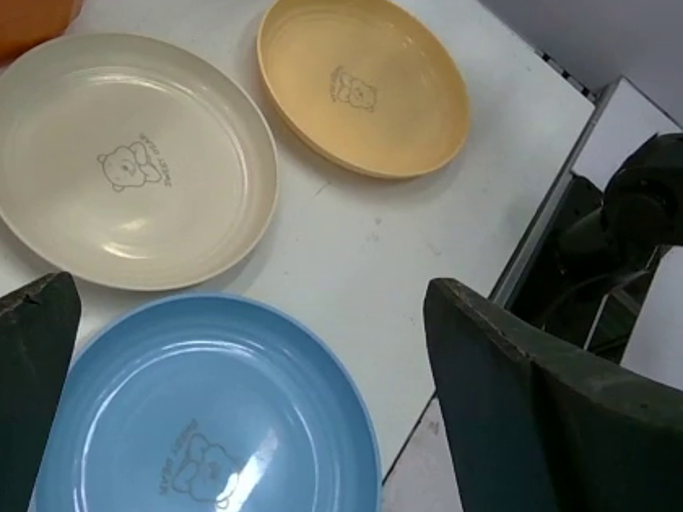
point (158, 101) range from camera (millimeters):
450
point (516, 260) range from camera (millimeters):
563
point (428, 83) range from camera (millimeters):
589
point (326, 187) range from camera (millimeters):
497
point (306, 431) range from camera (millimeters):
403
point (394, 316) range from camera (millimeters):
477
viewer distance to point (202, 262) (millimeters):
410
